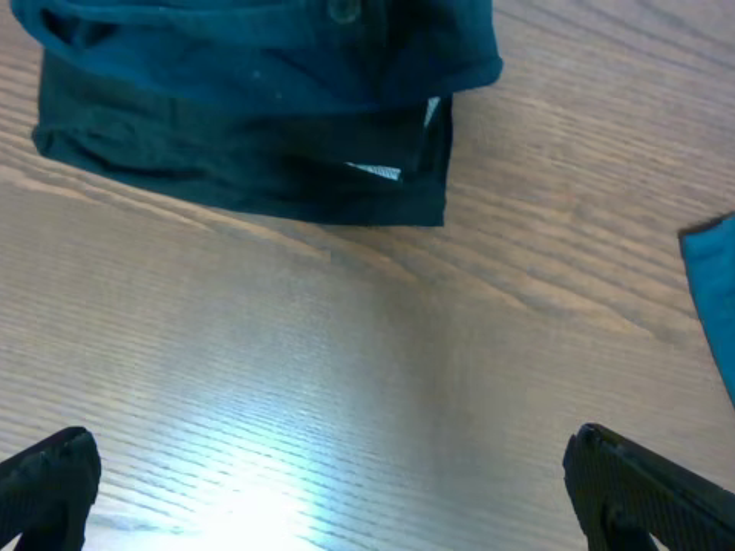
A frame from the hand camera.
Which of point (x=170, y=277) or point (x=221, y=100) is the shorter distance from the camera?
point (x=221, y=100)

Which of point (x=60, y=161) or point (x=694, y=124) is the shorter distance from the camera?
point (x=60, y=161)

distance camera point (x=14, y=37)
0.315 m

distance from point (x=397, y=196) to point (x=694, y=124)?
0.221 m

